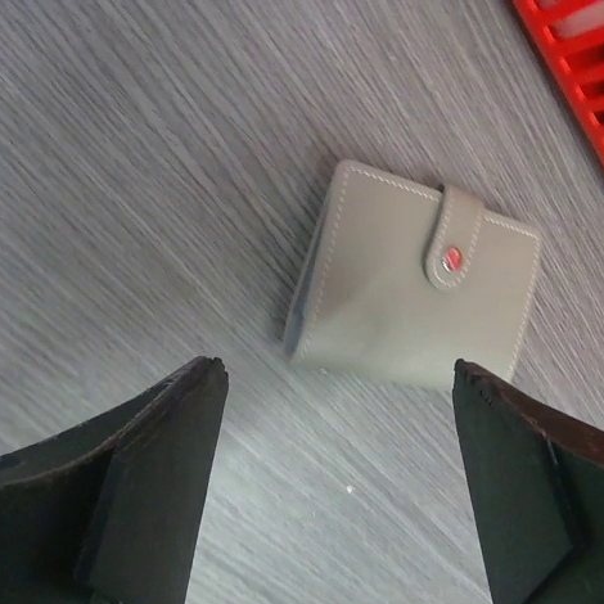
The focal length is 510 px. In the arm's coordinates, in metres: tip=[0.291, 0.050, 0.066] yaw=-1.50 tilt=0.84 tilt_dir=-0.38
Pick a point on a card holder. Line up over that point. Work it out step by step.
Card holder: pixel (417, 283)
Going straight down, the gripper lands at: (292, 347)
Gap right in the image ≈ 0.051 m
Gap up in the image ≈ 0.021 m
Image right, in the arm's axes = (cos(yaw), sin(yaw)) = (cos(-1.50), sin(-1.50)) = (0.071, -0.997)
Image up, in the arm's axes = (-sin(yaw), cos(yaw)) = (0.997, 0.071)
Move = gap right × image right + gap up × image up = 0.051 × (0.071, -0.997) + 0.021 × (0.997, 0.071) = (0.025, -0.049) m
New position = tip + move = (0.291, 0.050) + (0.025, -0.049) = (0.316, 0.001) m
Distance to move = √(0.025² + (-0.049)²) = 0.055 m
Lined up already (within 0.02 m)? 0.055 ≥ 0.02, so no
